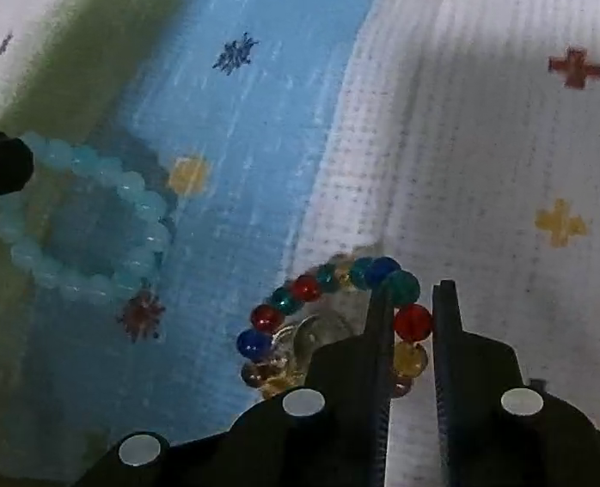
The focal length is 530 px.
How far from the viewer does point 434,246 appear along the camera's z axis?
0.528 feet

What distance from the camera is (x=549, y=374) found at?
0.449 ft

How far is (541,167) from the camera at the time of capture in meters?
0.155

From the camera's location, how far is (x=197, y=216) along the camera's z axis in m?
0.200

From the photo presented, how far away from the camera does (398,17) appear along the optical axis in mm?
193

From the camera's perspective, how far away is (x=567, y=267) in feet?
0.471

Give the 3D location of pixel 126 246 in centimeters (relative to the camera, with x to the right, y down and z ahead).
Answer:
(-7.0, 0.3, 20.6)

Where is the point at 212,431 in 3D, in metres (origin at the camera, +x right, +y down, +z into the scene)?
(-0.032, 0.064, 0.171)

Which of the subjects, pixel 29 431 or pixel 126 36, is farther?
pixel 126 36

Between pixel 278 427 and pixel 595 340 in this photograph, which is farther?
pixel 595 340

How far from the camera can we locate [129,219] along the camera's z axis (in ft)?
0.689

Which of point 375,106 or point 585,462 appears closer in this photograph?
point 585,462

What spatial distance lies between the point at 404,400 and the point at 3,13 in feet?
1.181

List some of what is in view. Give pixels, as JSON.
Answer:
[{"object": "pale aqua bracelet", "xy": [96, 217]}, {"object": "multicoloured bead bracelet", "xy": [328, 329]}]

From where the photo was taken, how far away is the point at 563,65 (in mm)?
161

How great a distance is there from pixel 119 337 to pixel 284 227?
7.9 cm

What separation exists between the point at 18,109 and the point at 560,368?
11.29 inches

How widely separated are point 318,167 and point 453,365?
0.367 ft
